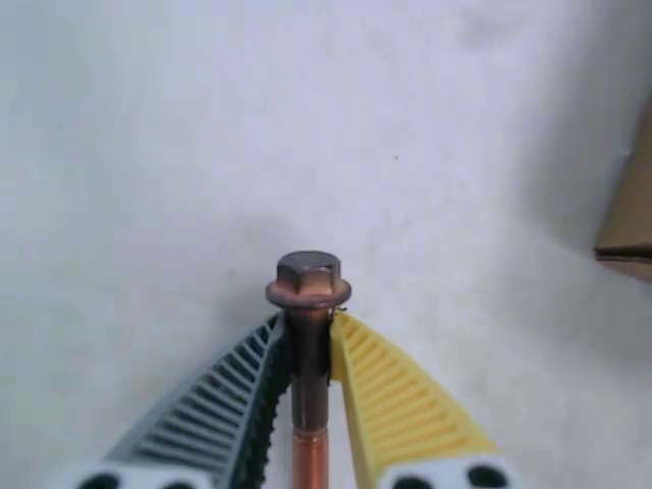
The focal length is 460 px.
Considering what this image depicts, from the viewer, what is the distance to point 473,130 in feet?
0.487

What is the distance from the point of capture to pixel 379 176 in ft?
0.482

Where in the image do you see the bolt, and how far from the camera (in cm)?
[309, 291], 11.1 cm

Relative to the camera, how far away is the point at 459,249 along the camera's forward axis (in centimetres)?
14.6

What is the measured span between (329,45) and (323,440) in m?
0.119

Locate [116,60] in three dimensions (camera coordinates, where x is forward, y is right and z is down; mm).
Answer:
(148, -67, -59)

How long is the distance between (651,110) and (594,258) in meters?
0.052

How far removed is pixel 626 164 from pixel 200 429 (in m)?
0.149

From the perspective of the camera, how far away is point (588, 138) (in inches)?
5.90

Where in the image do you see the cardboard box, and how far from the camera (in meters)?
(627, 218), 0.136 meters

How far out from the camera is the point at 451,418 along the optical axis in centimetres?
8.9

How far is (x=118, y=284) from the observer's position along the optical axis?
5.57 inches

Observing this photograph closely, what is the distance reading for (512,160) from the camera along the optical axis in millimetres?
149

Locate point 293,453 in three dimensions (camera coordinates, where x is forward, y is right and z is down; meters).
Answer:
(0.124, -0.009, 0.056)

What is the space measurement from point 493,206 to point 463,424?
8.0 centimetres

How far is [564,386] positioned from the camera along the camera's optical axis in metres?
0.142
